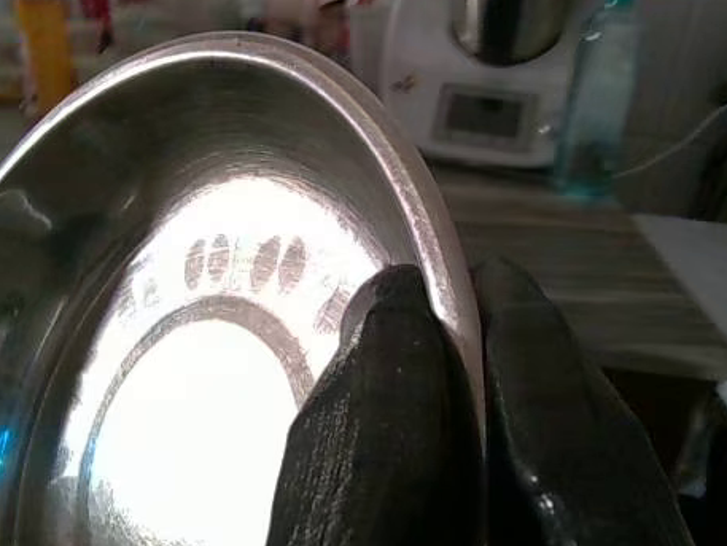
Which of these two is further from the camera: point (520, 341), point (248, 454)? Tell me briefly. Point (248, 454) sits farther back.
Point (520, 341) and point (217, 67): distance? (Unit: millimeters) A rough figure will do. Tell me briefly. 90 millimetres
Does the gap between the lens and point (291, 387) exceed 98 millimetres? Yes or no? Yes
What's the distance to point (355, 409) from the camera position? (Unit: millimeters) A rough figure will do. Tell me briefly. Roughly 65 millimetres from the viewpoint.
